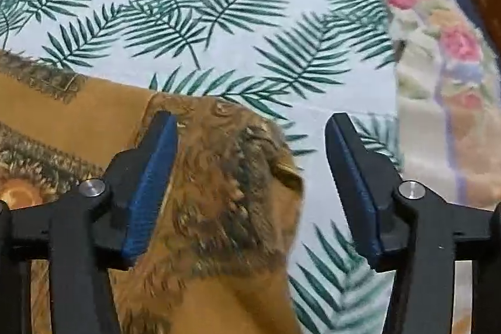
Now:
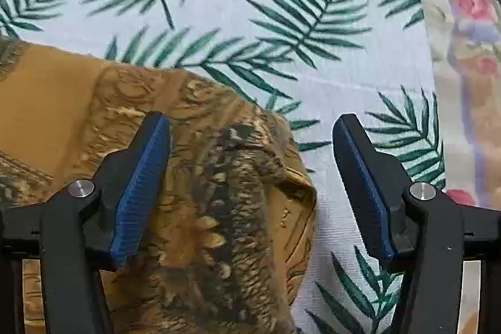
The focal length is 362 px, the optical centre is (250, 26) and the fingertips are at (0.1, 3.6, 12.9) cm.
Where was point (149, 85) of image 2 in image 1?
[189, 107]
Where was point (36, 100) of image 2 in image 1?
[98, 117]
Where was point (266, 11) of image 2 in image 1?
[270, 57]
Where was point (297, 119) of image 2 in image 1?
[291, 134]
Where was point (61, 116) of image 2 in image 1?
[121, 129]
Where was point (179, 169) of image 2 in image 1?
[211, 155]
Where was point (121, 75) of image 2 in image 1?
[166, 100]
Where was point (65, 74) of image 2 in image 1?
[121, 99]
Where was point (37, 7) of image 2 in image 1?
[87, 48]
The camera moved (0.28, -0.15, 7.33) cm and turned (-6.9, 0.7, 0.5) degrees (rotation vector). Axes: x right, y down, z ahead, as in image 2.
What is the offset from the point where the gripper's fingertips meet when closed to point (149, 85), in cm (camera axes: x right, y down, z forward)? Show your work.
Match in image 1: (189, 107)
Lens distortion: small
Corrected for the turn = (189, 107) rotated by (6.9, -0.7, -0.5) degrees = (186, 63)
Disparity in x = 186 - 149 = 37 px
Pixels from centre = 186 - 250 = -64 px
Depth = (focal length × move right - pixels from centre × move ahead) / disparity = (362 × 0.28 - (-64) × 7.33) / 37 = (101.36 - (-469.12)) / 37 = 570.48 / 37 = 15.4 cm
Right of the camera = (x - centre x) × depth / focal length = (149 - 250) × 15.4 / 362 = -4.3 cm
Down from the camera = (y - centre y) × depth / focal length = (85 - 26) × 15.4 / 362 = 2.5 cm
From the fingertips = (right, down, depth) - fingertips = (-4.3, 2.5, 15.4) - (0.1, 3.6, 12.9) = (-4.4, -1.1, 2.5) cm
Between the fingers? no
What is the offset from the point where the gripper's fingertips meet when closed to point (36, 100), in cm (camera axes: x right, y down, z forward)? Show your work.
Match in image 1: (98, 117)
Lens distortion: too large to triangulate
Depth ≈ 15.6 cm
Right of the camera ≈ -10.7 cm
Down from the camera ≈ 3.7 cm
From the fingertips = (right, down, depth) - fingertips = (-10.7, 3.7, 15.6) - (0.1, 3.6, 12.9) = (-10.8, 0.1, 2.7) cm
Between the fingers? no
